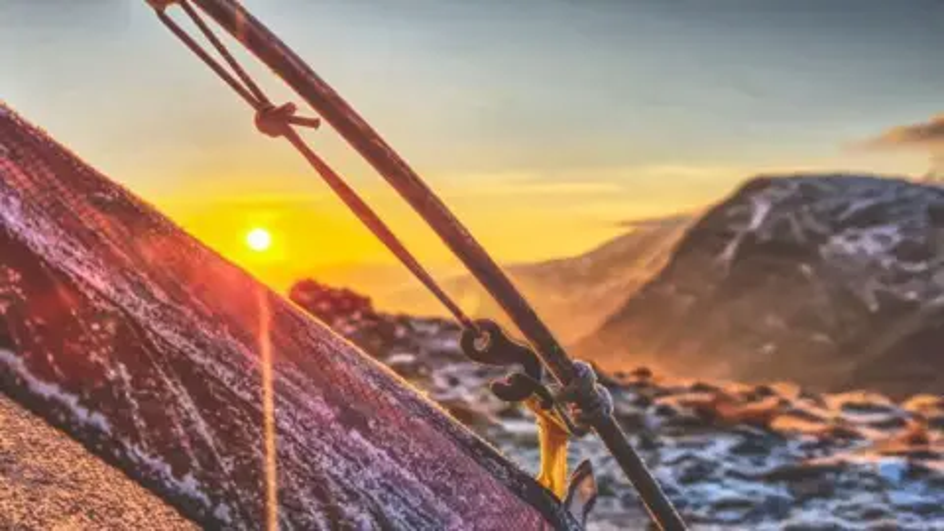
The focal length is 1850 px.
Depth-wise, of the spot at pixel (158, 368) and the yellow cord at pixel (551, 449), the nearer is the spot at pixel (158, 368).
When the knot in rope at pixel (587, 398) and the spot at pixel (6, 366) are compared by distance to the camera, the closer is the spot at pixel (6, 366).
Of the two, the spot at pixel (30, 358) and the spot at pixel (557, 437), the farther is the spot at pixel (557, 437).
